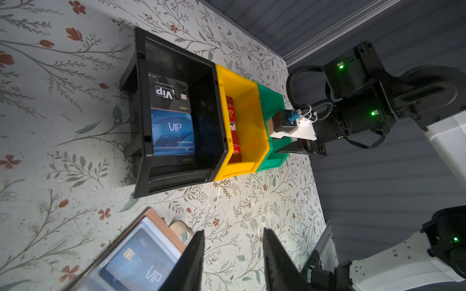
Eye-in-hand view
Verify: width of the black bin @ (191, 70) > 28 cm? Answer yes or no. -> No.
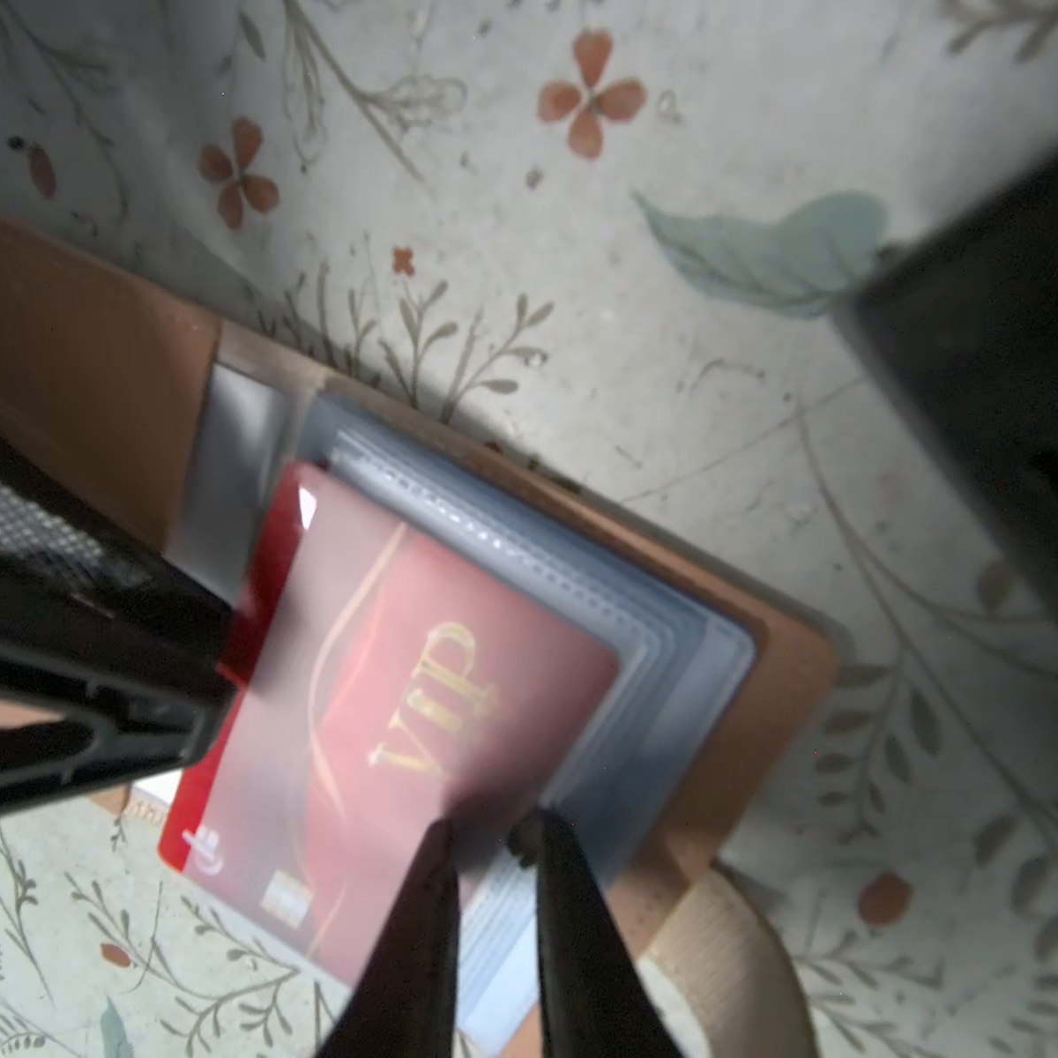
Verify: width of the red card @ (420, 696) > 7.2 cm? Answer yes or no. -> No.
